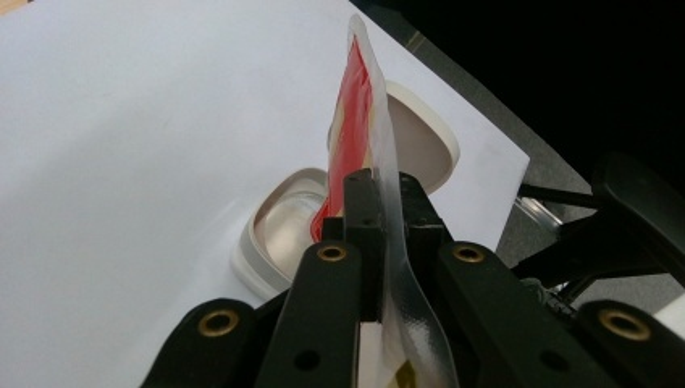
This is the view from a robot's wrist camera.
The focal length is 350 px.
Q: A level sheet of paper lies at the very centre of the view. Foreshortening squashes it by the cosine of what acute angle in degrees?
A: 30°.
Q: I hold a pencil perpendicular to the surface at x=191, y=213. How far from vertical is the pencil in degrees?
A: 0°.
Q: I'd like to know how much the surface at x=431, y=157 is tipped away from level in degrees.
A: 79°.
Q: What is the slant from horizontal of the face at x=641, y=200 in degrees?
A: 7°.
